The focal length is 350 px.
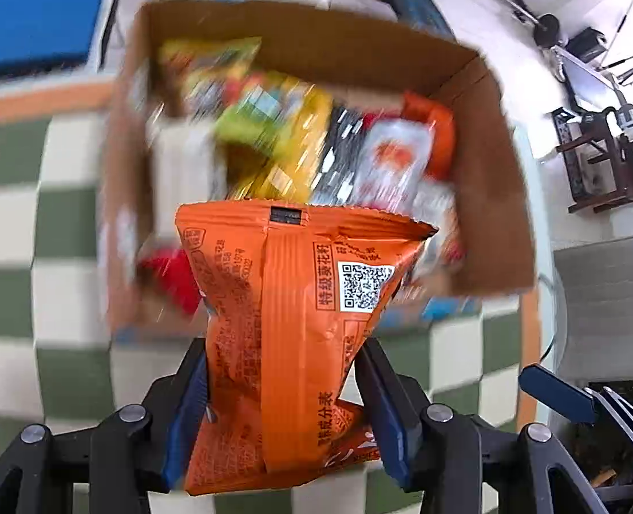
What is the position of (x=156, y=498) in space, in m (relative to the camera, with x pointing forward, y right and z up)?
(0.251, -0.146, -0.233)

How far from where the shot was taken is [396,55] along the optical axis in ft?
1.012

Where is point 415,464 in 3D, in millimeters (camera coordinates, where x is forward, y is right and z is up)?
(69, 24, -47)

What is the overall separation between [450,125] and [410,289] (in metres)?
0.176

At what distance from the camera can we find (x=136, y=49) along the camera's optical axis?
0.681 feet

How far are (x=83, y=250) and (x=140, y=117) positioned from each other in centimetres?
12.8

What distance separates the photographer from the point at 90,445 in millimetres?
58

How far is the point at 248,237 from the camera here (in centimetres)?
10.2

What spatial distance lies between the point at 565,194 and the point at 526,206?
6.044 ft

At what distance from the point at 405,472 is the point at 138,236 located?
0.254 metres

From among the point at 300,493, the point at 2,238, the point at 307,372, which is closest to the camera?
the point at 307,372

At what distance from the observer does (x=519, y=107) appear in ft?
5.202

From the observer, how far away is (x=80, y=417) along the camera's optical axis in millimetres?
242

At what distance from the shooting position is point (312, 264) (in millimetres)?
97

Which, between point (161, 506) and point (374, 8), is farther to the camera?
point (374, 8)

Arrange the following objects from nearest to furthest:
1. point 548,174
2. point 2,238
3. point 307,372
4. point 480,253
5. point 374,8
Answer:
point 307,372, point 2,238, point 480,253, point 374,8, point 548,174

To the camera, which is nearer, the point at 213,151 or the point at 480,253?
the point at 213,151

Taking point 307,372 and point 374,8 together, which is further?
point 374,8

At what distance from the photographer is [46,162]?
0.256 metres

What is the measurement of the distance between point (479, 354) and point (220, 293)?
1.230 ft

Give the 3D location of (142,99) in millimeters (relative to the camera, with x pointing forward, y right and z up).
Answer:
(248, -144, 133)

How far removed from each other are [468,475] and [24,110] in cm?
43.4

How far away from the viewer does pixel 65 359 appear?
245 mm
